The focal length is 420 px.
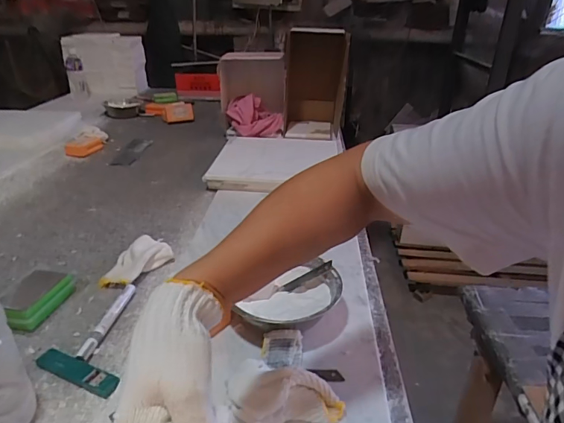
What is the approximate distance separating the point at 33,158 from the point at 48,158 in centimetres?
4.6

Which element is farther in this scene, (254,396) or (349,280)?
(349,280)

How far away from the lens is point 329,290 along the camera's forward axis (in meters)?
0.59

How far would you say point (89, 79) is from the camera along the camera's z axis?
1872mm

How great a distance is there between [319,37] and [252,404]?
1.12 meters

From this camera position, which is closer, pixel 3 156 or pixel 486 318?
pixel 486 318

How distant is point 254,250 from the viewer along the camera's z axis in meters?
0.33

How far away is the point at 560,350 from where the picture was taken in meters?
0.26

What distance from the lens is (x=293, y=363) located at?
0.51m

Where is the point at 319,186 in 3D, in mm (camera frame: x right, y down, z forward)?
(34, -22, 373)

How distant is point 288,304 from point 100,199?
54.2 cm

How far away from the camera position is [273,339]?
0.51 meters

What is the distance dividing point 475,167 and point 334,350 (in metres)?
0.33

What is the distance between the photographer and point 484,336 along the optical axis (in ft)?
2.48

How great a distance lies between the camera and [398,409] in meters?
0.47

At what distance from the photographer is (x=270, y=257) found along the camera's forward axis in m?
0.34

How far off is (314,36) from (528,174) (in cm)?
111.5

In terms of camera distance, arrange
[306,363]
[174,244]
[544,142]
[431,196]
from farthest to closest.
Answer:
[174,244] > [306,363] > [431,196] > [544,142]

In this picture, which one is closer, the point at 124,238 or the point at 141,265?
the point at 141,265

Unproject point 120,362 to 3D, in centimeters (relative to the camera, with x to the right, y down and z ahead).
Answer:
(-20.0, 18.7, 51.8)

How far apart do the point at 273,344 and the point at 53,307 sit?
0.32 meters

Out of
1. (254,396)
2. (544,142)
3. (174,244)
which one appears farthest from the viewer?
(174,244)

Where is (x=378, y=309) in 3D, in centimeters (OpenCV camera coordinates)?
(14.2, 14.4, 61.6)
